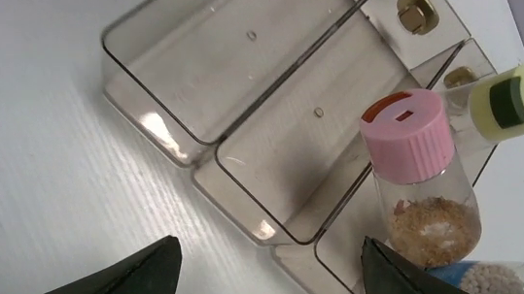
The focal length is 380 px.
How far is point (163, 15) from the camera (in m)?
0.261
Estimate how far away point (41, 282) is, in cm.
21.4
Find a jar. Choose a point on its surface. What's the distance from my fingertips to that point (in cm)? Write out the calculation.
Where the fingertips would meet: pixel (269, 247), depth ≈ 14.9 cm
Jar: pixel (429, 206), depth ≈ 22.4 cm
Ahead = object depth − fingertip depth = 22.4 − 14.9 = 7.5 cm
Right of the fingertips ≈ 9.1 cm
Down from the fingertips ≈ -1.6 cm
Distance = √(ahead² + right² + down²) = √(7.5² + 9.1² + (-1.6)²) = 11.9 cm
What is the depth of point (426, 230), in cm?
24.0
